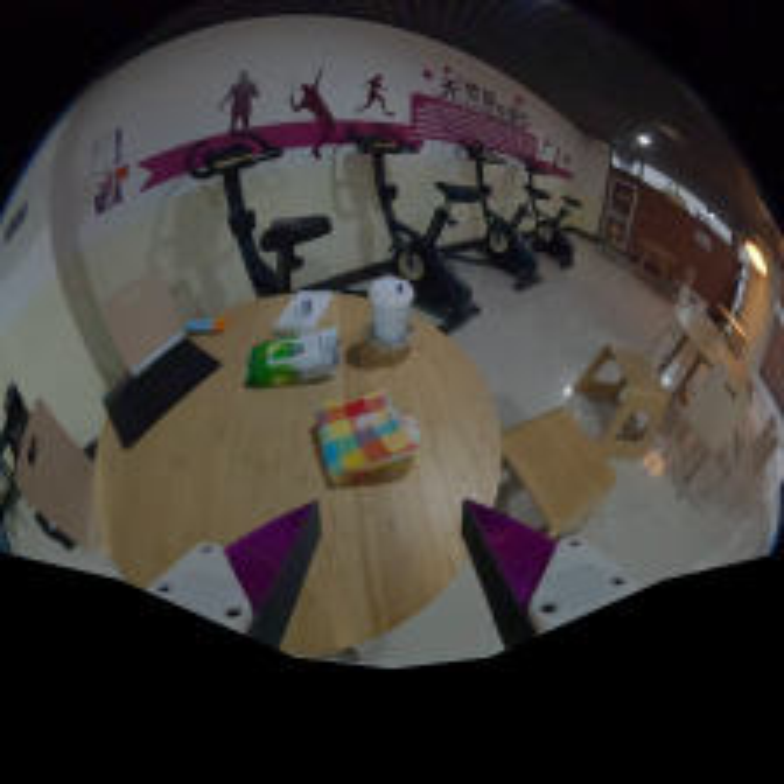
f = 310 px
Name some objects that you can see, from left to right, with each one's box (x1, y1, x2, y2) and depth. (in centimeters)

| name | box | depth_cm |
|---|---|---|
| orange and blue object | [186, 318, 228, 336] | 71.9 |
| black exercise bike | [189, 133, 332, 298] | 108.2 |
| green wet wipes pack | [245, 329, 340, 388] | 60.4 |
| white box | [273, 290, 332, 336] | 75.4 |
| colorful checkered cloth | [315, 388, 420, 483] | 45.3 |
| black exercise bike | [346, 126, 483, 332] | 207.1 |
| white cup | [368, 276, 413, 343] | 56.9 |
| black exercise bike | [462, 140, 542, 290] | 267.7 |
| wooden chair | [500, 406, 616, 536] | 85.7 |
| black exercise bike | [511, 158, 581, 270] | 333.5 |
| wooden chair | [574, 346, 668, 458] | 110.6 |

